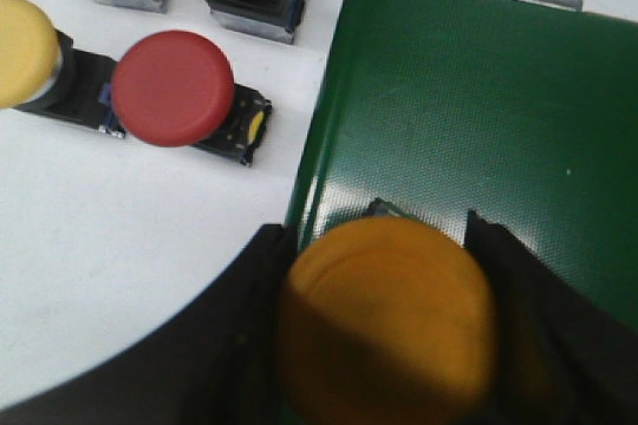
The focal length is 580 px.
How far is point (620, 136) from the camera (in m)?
0.187
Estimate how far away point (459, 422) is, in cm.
8.1
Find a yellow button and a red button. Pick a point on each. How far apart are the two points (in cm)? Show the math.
Yellow button: at (30, 50), depth ≈ 18.5 cm
Red button: at (174, 79), depth ≈ 18.3 cm
Difference in the image plane ≈ 4.7 cm
Depth difference = 18.5 − 18.3 = 0.2 cm
Total distance = √(difference in the image plane² + depth difference²) = √(4.7² + 0.2²) = 4.7 cm
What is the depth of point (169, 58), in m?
0.184
